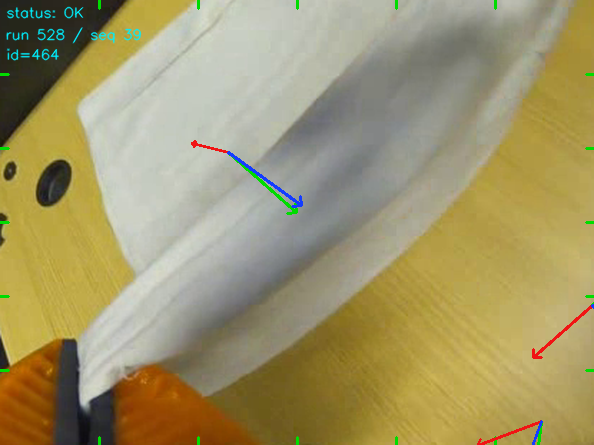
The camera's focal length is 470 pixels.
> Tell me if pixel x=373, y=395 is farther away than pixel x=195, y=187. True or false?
false
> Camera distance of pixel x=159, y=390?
From the viewpoint of this photo, pixel x=159, y=390 is 10.8 centimetres away.
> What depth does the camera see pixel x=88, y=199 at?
The distance from the camera to pixel x=88, y=199 comes out to 37.8 centimetres.
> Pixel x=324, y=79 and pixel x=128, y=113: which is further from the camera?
For pixel x=324, y=79 versus pixel x=128, y=113, the deeper object is pixel x=128, y=113.
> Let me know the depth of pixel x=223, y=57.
Measured from the camera, pixel x=223, y=57 is 36.1 centimetres away.
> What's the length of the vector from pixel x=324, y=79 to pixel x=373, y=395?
Pixel x=324, y=79 and pixel x=373, y=395 are 23.4 centimetres apart.
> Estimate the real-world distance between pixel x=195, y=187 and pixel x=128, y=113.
The actual distance between pixel x=195, y=187 and pixel x=128, y=113 is close to 12.8 centimetres.
